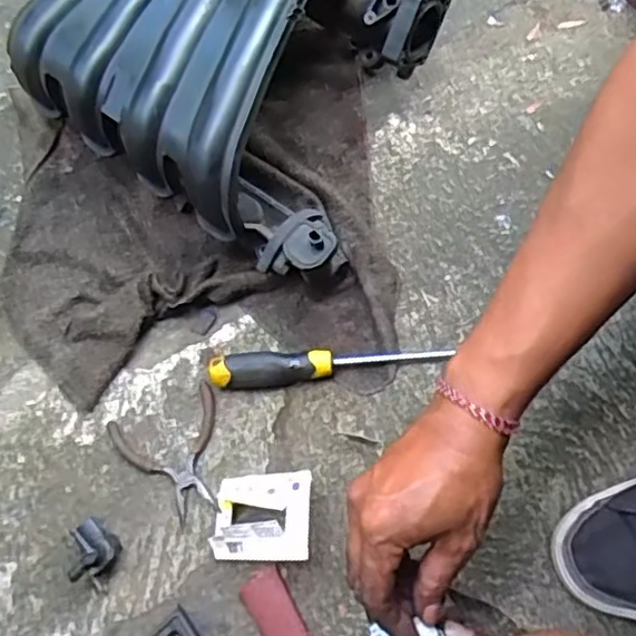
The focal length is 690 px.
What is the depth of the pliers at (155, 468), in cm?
62.1
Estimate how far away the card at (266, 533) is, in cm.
56.2
